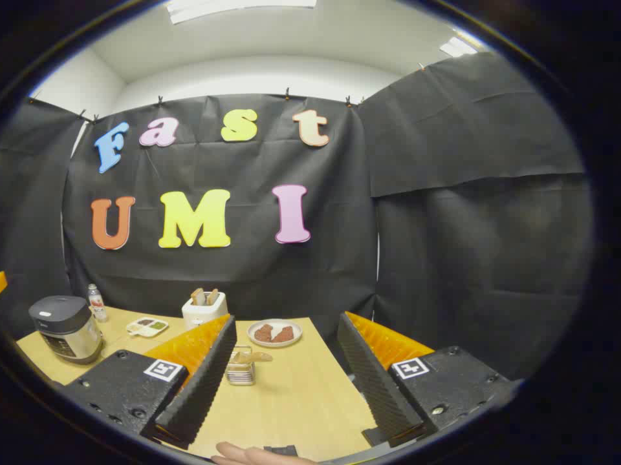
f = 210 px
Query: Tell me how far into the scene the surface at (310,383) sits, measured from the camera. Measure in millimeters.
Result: 412 mm
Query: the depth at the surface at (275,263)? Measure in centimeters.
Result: 95.8 cm
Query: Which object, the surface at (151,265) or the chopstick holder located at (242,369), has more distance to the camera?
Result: the surface at (151,265)
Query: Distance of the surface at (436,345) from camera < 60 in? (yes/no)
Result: yes
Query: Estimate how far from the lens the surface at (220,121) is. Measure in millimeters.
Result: 977 mm
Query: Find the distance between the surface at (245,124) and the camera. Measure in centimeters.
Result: 101.6 cm
